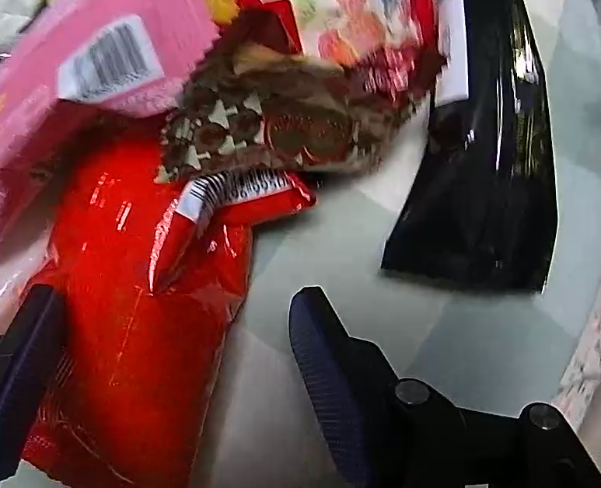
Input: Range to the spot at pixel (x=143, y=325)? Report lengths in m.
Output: About 0.107m
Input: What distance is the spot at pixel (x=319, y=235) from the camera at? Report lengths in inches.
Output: About 5.6in
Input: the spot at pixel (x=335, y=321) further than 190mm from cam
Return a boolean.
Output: False
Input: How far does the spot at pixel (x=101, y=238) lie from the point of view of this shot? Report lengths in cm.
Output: About 10.9cm
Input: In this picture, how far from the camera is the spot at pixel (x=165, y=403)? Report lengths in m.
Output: About 0.109m
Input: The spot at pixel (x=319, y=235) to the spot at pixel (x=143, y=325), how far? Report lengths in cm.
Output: About 5.9cm
